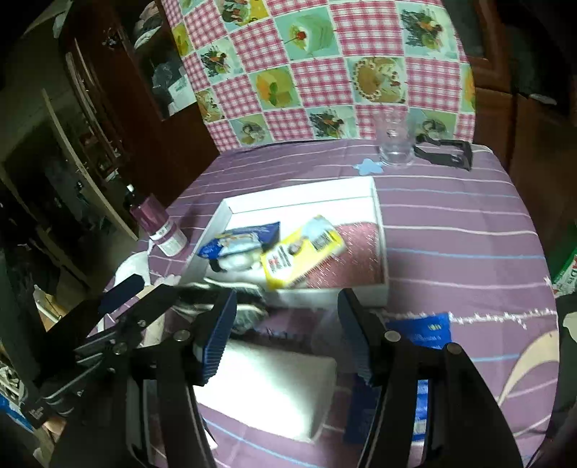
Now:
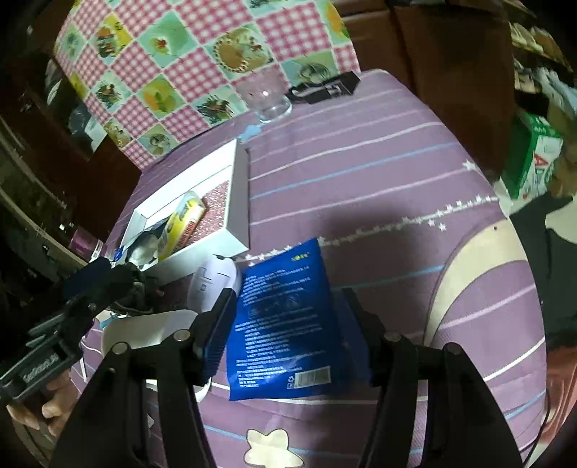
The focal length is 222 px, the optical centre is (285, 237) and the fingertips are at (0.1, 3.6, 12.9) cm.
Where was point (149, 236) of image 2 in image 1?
[257, 247]
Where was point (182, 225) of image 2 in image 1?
[317, 255]
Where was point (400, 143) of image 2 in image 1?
[510, 244]
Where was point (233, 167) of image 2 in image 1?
[378, 211]
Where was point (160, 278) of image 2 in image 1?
[273, 302]
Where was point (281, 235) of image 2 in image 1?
[418, 300]
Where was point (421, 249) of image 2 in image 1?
[510, 340]
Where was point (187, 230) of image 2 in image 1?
[322, 263]
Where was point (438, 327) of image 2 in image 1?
[507, 395]
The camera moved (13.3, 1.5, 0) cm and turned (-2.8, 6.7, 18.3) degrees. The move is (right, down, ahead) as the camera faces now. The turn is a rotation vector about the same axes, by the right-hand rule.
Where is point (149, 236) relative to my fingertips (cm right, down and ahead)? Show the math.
Match in image 1: (257, 247)
Lens distortion: too large to triangulate
Depth: about 28.1 cm
Right of the camera: about -19.9 cm
Down from the camera: about -0.1 cm
Offset = (right, down, depth) - fingertips = (-19.9, -0.1, 28.1) - (0.1, 3.6, 12.9) = (-20.0, -3.7, 15.2) cm
Would closing now pinch that exact spot? no
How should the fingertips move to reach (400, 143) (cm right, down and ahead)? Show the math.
Match in image 1: (510, 244)
Lens distortion: too large to triangulate
Depth: about 21.1 cm
Right of the camera: about 13.0 cm
Down from the camera: about -10.6 cm
Offset = (right, down, depth) - fingertips = (13.0, -10.6, 21.1) - (0.1, 3.6, 12.9) = (12.9, -14.2, 8.2) cm
Would closing now pinch that exact spot? no
